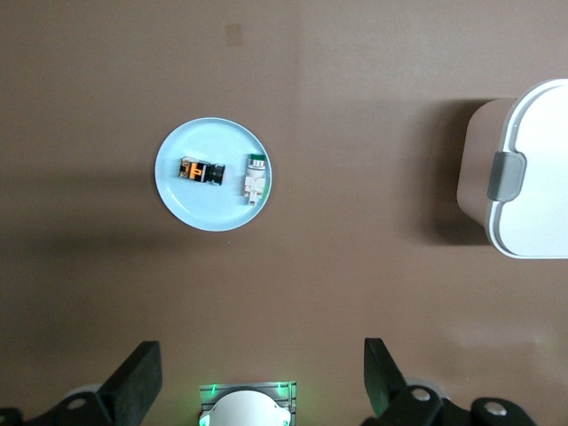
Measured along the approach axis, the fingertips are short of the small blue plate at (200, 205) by 0.420 meters.
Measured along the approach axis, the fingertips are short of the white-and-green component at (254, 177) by 0.386 meters.
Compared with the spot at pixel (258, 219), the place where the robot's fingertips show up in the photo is lower.
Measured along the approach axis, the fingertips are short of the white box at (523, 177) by 0.289 meters.
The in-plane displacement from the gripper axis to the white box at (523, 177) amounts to 0.318 meters to the right and 0.089 meters up.
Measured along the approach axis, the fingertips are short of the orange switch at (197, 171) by 0.382 meters.
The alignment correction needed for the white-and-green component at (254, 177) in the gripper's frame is 0.042 meters to the left and 0.091 meters up.
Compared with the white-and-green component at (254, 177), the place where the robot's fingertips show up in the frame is lower.
